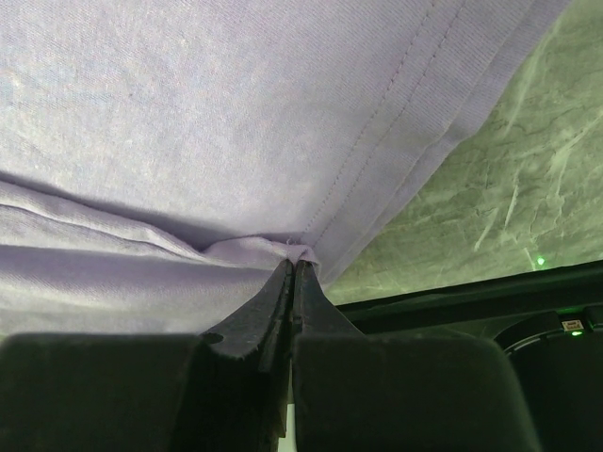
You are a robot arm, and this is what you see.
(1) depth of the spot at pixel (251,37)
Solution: 9.5 cm
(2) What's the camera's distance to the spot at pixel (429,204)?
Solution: 13.6 cm
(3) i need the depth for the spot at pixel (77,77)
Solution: 10.5 cm
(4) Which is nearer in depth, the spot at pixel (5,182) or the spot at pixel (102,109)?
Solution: The spot at pixel (102,109)
